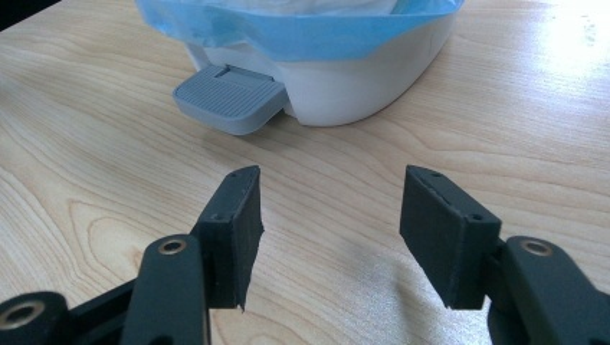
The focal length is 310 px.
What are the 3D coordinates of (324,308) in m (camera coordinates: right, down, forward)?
(0.008, 0.052, 0.120)

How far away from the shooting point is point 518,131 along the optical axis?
154 millimetres

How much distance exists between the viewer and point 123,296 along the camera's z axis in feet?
0.21

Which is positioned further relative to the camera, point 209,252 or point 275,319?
point 275,319

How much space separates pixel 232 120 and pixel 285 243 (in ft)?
0.21

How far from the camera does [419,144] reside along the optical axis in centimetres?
16.2

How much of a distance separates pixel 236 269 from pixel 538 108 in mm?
173

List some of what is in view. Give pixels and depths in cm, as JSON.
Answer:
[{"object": "grey pedal", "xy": [229, 98], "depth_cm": 16.9}]

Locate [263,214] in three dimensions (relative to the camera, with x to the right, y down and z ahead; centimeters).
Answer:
(-2.0, 2.0, 15.4)

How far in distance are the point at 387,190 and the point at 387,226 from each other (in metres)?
0.02

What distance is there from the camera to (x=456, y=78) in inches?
7.40

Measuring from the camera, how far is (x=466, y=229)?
0.07 metres

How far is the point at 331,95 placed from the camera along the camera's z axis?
0.16 meters

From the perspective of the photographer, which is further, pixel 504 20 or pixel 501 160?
pixel 504 20

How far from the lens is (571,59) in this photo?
7.01 inches

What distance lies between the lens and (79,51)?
0.34 meters

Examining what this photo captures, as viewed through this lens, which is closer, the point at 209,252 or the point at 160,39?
the point at 209,252

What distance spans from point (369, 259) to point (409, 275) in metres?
0.02
